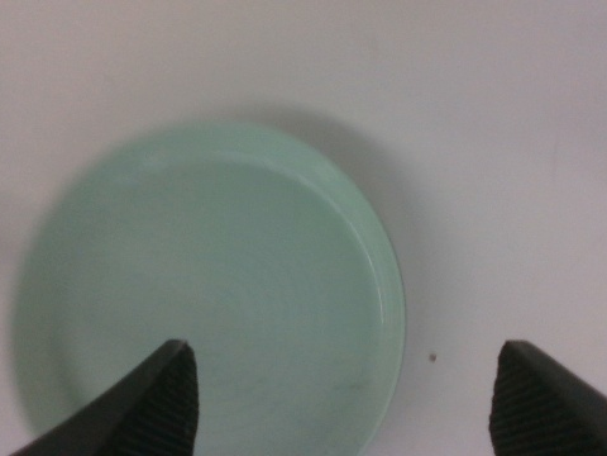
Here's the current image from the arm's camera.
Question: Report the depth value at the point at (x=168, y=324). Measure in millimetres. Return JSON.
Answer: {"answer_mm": 293}

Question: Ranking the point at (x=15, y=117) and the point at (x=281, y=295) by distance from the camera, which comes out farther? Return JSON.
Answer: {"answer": "point at (x=15, y=117)"}

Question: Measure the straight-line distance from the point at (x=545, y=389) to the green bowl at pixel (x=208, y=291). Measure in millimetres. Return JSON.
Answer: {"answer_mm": 217}

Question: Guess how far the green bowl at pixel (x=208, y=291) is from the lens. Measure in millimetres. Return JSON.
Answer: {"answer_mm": 292}

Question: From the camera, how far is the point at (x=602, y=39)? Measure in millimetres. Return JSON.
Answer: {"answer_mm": 284}

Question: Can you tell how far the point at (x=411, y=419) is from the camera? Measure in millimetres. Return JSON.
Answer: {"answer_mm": 266}

